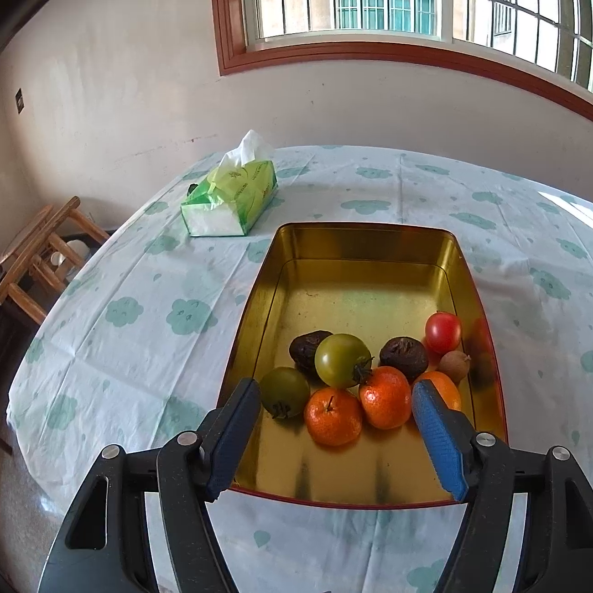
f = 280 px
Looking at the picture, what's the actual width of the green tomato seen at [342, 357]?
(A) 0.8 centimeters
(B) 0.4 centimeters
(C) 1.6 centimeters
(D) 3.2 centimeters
(D)
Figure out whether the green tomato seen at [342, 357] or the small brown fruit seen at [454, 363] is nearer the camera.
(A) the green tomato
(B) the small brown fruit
(A)
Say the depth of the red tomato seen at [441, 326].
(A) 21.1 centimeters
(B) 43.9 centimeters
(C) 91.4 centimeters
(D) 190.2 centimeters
(A)
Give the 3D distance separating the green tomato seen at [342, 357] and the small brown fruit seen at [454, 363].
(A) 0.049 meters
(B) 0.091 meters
(B)
